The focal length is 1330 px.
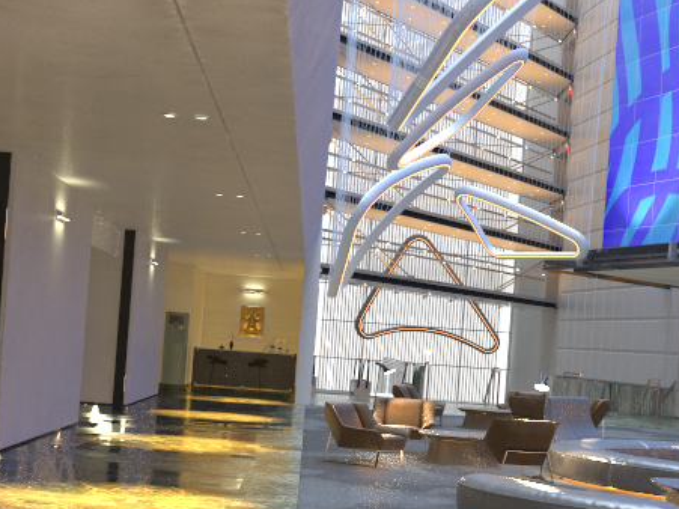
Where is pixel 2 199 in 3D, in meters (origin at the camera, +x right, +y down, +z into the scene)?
(-3.85, -0.62, 15.25)

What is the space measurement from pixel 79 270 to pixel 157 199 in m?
1.56

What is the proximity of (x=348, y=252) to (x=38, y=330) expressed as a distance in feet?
56.5

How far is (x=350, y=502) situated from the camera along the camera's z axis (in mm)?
12762

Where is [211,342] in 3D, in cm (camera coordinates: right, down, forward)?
(-412, 284, 4277)

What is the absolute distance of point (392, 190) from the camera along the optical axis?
47754 millimetres

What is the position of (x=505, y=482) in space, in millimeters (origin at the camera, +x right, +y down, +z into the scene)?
(1446, 1993, 11569)

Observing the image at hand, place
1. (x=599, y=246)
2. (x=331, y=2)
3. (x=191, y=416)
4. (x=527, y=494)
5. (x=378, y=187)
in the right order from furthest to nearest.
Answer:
(x=599, y=246) → (x=378, y=187) → (x=191, y=416) → (x=527, y=494) → (x=331, y=2)

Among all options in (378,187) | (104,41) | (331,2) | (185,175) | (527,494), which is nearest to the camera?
(104,41)

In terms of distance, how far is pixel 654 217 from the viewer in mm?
38745

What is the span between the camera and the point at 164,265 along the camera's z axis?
3095 centimetres

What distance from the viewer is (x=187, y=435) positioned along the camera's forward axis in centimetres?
1957

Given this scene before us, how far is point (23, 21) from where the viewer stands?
8.68m

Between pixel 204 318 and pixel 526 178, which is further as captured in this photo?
pixel 526 178

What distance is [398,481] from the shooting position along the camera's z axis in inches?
594

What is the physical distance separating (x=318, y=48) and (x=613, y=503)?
4321mm

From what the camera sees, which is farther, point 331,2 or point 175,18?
point 331,2

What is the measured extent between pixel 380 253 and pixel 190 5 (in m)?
39.3

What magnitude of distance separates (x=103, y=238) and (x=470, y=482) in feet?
44.5

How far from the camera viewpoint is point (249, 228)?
2394cm

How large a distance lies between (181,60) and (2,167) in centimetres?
632

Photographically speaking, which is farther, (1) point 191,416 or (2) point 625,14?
(2) point 625,14

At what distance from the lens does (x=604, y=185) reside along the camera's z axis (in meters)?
55.1
